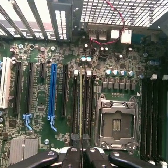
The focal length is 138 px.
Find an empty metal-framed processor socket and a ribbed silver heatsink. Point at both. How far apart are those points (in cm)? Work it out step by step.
Empty metal-framed processor socket: pixel (116, 123), depth ≈ 24.3 cm
Ribbed silver heatsink: pixel (24, 150), depth ≈ 23.0 cm
Offset in the image plane ≈ 16.5 cm
Depth offset = 24.3 − 23.0 = 1.3 cm
Distance = √(offset in the image plane² + depth offset²) = √(16.5² + 1.3²) = 16.6 cm
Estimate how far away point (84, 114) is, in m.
0.24
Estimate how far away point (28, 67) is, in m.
0.24
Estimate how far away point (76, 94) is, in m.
0.24
